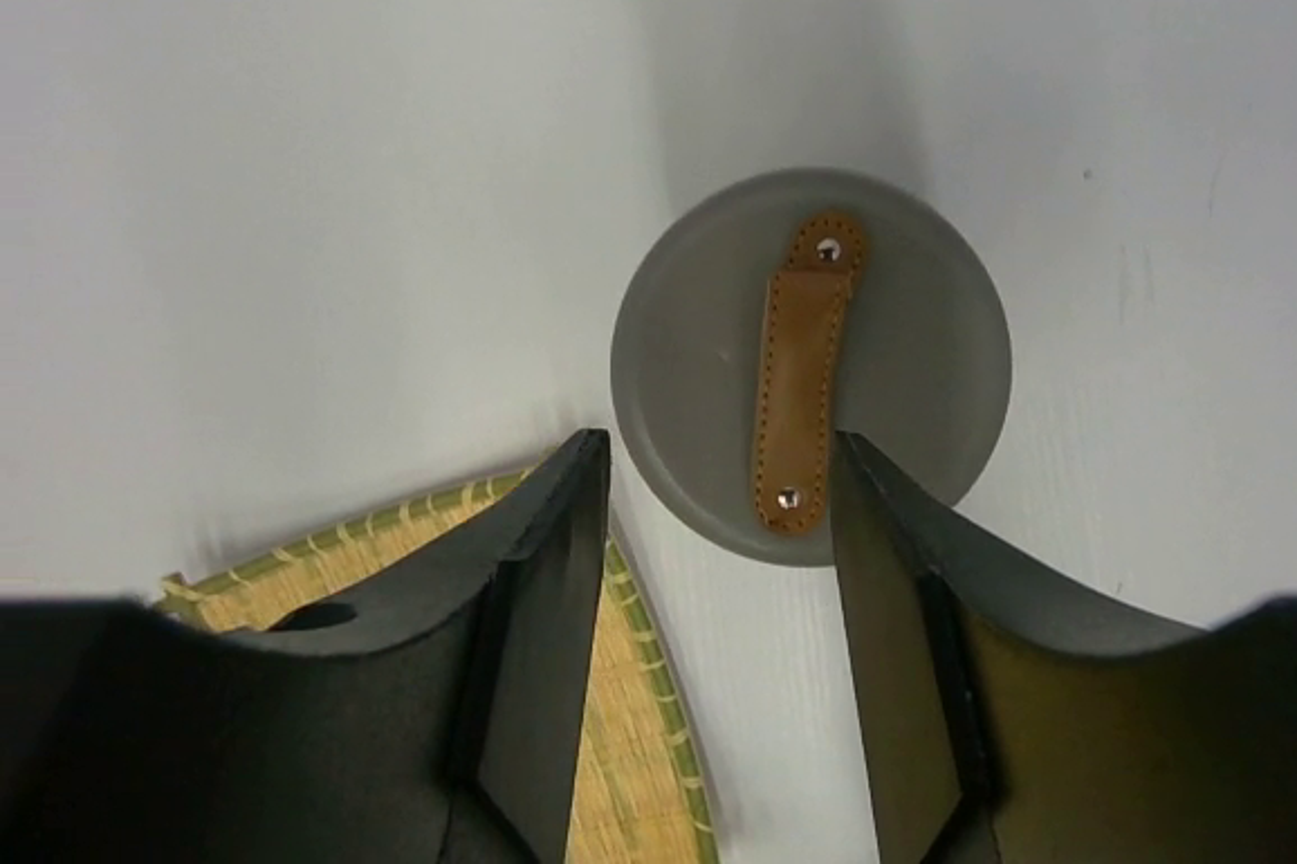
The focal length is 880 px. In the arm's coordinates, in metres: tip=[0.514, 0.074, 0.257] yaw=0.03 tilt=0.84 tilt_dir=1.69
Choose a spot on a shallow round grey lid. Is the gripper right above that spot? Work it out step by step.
Shallow round grey lid: pixel (925, 364)
Going straight down, the gripper lands at: (748, 406)
Gap right in the picture ≈ 0.043 m
Gap up in the picture ≈ 0.010 m
Picture right, in the arm's axes = (cos(yaw), sin(yaw)) = (cos(0.03), sin(0.03)) = (1.000, 0.030)
Picture up, in the arm's axes = (-sin(yaw), cos(yaw)) = (-0.030, 1.000)
Move = gap right · picture right + gap up · picture up = 0.043 · (1.000, 0.030) + 0.010 · (-0.030, 1.000) = (0.043, 0.011) m
Target = tip + move = (0.514, 0.074) + (0.043, 0.011) = (0.557, 0.085) m
Length of the move = √(0.043² + 0.011²) = 0.044 m
Lined up (within 0.02 m)? 0.044 ≥ 0.02, so no
